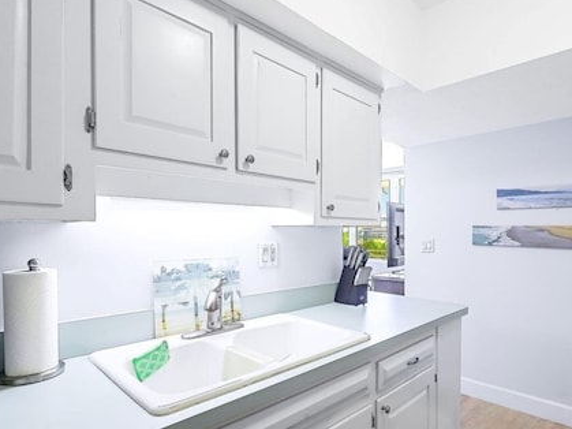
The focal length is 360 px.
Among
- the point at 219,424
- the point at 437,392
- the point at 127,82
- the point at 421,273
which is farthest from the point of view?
the point at 421,273

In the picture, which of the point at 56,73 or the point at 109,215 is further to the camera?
the point at 109,215

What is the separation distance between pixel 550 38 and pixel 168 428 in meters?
2.01

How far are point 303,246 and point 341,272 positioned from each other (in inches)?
13.3

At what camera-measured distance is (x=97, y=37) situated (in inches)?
43.1

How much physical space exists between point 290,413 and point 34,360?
0.71 meters

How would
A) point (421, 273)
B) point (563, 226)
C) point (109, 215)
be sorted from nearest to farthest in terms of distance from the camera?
point (109, 215) < point (563, 226) < point (421, 273)

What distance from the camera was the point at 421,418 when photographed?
4.99ft

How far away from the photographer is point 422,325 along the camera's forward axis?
1.51 metres

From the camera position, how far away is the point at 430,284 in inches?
117

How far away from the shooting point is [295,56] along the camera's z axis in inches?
61.8

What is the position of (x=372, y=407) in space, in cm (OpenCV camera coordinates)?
(33, 73, 128)

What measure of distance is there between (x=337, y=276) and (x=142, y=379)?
1.25 meters

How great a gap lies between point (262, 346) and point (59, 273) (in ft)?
2.57

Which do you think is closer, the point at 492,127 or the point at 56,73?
the point at 56,73

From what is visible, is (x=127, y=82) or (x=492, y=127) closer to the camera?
(x=127, y=82)

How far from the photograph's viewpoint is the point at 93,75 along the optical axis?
1088 millimetres

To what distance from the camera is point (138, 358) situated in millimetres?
1189

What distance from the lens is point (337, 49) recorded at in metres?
1.62

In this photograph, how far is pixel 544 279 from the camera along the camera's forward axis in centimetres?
232

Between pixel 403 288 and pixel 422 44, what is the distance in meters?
2.39

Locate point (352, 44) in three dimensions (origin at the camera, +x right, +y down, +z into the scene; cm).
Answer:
(30, -74, 161)

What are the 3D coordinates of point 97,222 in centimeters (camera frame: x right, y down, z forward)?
(-63, 3, 133)
